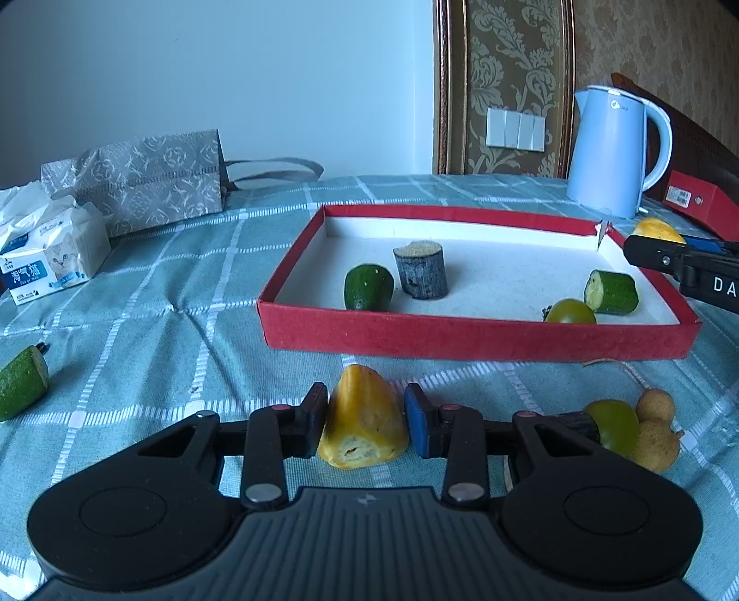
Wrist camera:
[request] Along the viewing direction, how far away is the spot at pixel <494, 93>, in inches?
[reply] 24.7in
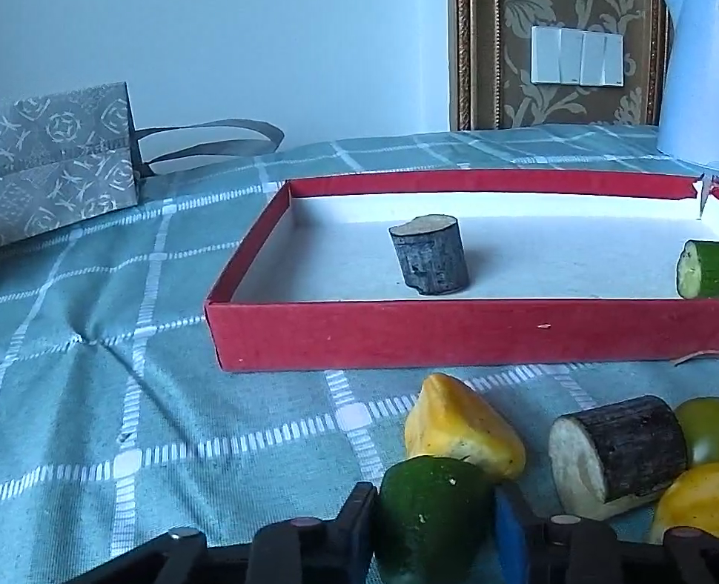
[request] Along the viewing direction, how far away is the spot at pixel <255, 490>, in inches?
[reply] 7.1in
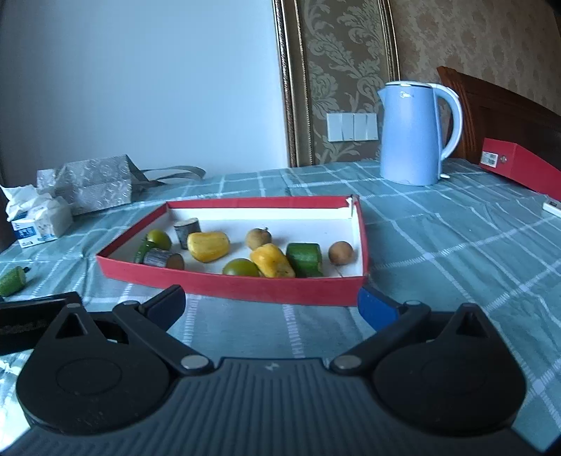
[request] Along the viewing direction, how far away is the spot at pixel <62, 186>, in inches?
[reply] 19.2in
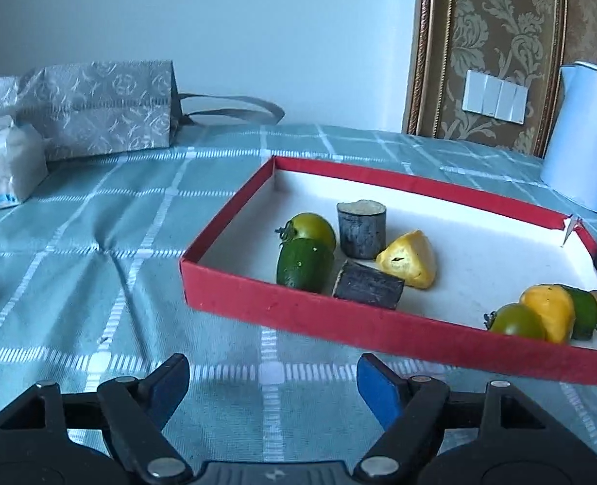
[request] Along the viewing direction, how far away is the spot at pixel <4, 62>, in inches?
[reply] 21.4in
